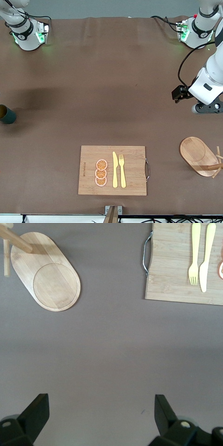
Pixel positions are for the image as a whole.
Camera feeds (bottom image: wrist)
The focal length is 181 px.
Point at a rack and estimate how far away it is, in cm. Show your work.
Location: (49, 281)
Edges: (17, 274), (48, 237)
Size in the image = sqrt((48 - 17)**2 + (274 - 237)**2) = 48 px
Actual size ~ 12.8 cm
Distance from the camera = focal length * actual size / size in the image = 181 * 12.8 / 48 = 48.3 cm
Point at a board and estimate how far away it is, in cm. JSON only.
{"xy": [176, 274], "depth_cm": 48.9}
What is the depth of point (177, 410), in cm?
58.9
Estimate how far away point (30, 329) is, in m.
0.519
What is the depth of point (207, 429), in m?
0.608
